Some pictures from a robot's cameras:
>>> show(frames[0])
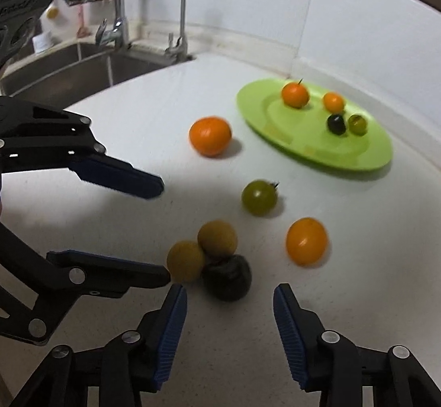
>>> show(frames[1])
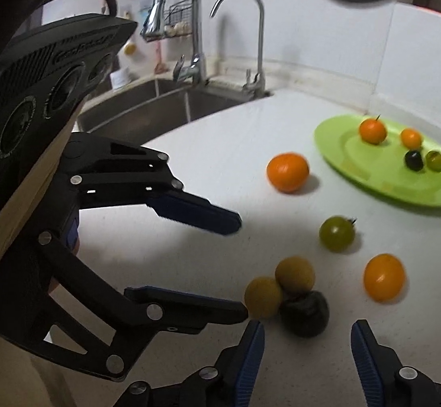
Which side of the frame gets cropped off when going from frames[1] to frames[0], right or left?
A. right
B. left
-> B. left
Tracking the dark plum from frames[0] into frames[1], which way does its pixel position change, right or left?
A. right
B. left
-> A. right
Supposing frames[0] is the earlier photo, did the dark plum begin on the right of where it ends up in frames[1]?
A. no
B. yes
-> A. no
